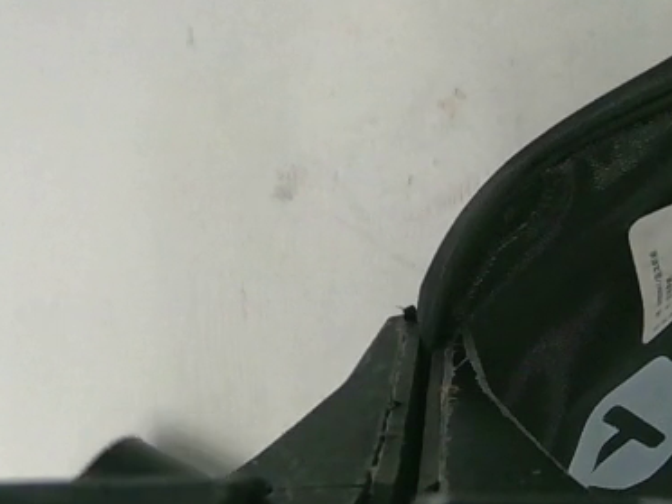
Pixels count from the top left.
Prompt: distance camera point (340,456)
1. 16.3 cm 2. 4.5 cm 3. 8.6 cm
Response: 3.

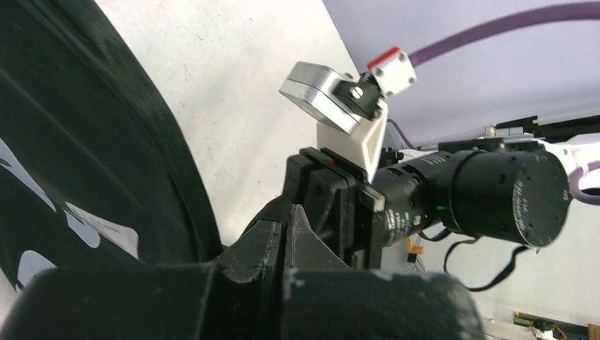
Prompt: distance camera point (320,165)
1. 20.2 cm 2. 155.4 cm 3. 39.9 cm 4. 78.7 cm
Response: 1.

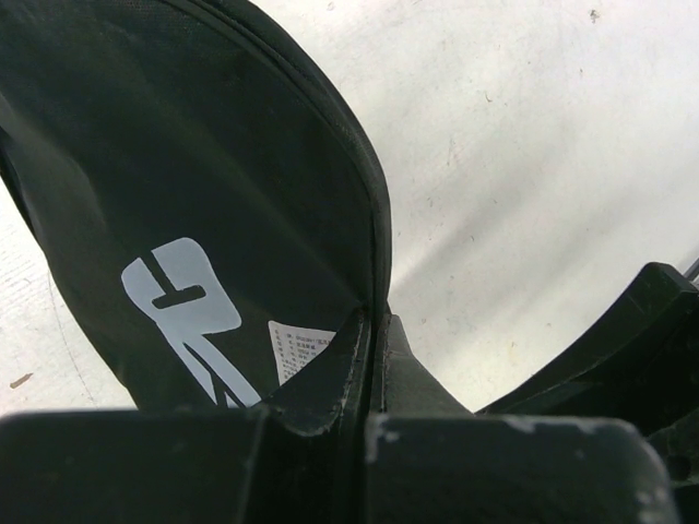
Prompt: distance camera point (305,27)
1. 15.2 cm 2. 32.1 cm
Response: 2.

